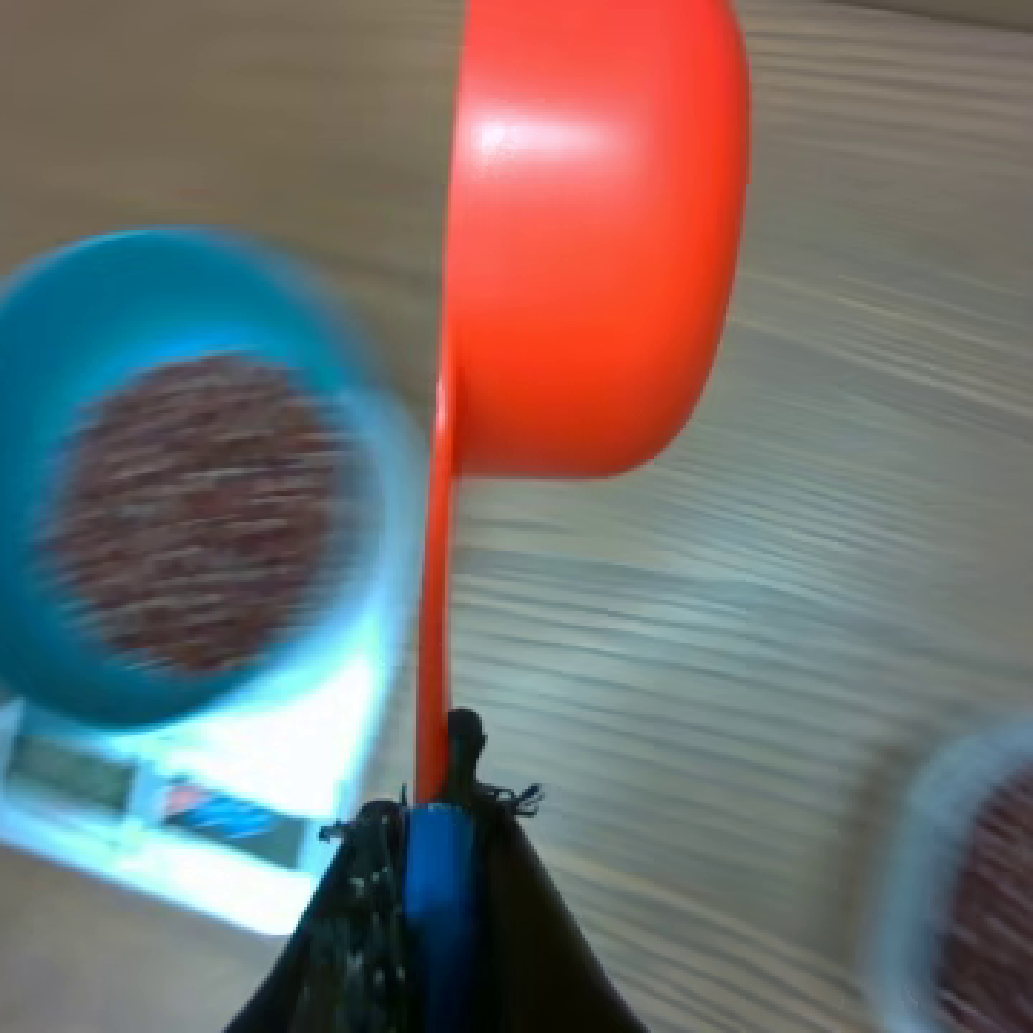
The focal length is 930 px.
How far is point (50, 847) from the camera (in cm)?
37.1
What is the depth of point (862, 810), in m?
0.335
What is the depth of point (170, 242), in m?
0.309
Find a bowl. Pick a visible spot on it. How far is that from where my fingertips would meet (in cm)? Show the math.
Where the fingertips would meet: at (460, 854), depth ≈ 9.5 cm
Bowl: at (136, 299), depth ≈ 33.8 cm
Forward = object depth - fingertip depth = 33.8 - 9.5 = 24.3 cm
Right of the fingertips ≈ -11.9 cm
Down from the fingertips ≈ -11.2 cm
Distance = sqrt(forward^2 + right^2 + down^2) = sqrt(24.3^2 + (-11.9)^2 + (-11.2)^2) = 29.3 cm
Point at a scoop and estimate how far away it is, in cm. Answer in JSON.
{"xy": [601, 147], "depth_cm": 9.9}
